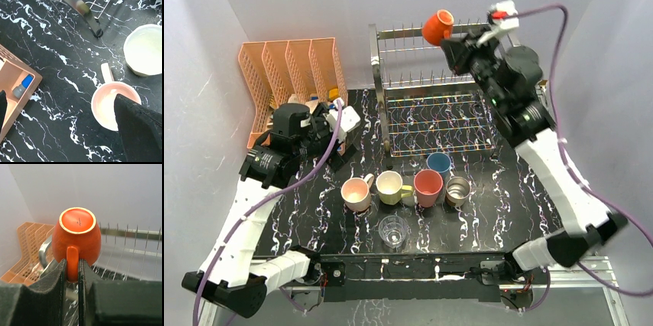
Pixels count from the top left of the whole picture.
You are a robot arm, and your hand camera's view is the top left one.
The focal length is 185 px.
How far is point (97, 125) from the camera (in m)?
0.423
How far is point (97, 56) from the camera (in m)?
0.435
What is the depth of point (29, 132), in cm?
48.0
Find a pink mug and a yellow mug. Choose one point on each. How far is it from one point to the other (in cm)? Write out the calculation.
Pink mug: pixel (107, 105), depth ≈ 37.4 cm
Yellow mug: pixel (150, 50), depth ≈ 29.7 cm
Gap in the image plane ≈ 11.5 cm
Depth gap = 37.4 - 29.7 = 7.7 cm
Straight-line distance = sqrt(gap in the image plane^2 + depth gap^2) = sqrt(11.5^2 + 7.7^2) = 13.8 cm
